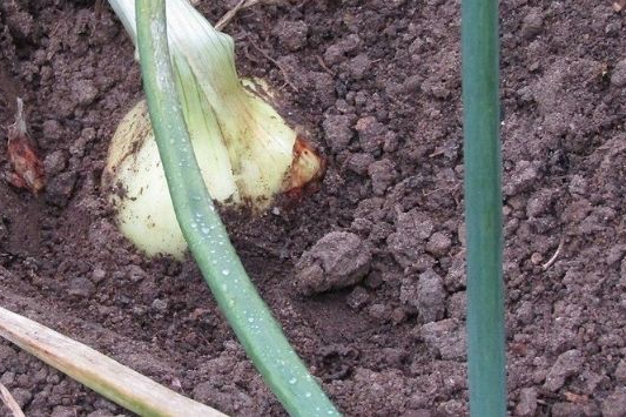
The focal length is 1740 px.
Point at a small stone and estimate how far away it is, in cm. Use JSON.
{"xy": [332, 263], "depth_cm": 57.9}
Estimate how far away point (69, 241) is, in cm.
61.4
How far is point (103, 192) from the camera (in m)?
0.612
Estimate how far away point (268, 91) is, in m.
0.619
